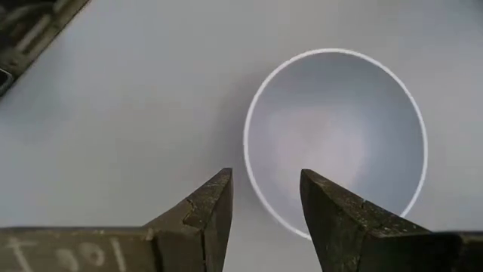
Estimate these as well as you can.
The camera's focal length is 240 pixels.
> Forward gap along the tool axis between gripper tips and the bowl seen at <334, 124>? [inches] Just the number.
5.7
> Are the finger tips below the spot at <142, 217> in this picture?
no
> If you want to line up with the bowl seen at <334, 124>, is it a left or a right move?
right
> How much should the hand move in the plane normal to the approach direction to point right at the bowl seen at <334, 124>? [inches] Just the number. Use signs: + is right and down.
3.3, 0.8
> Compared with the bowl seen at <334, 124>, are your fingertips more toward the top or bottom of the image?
bottom
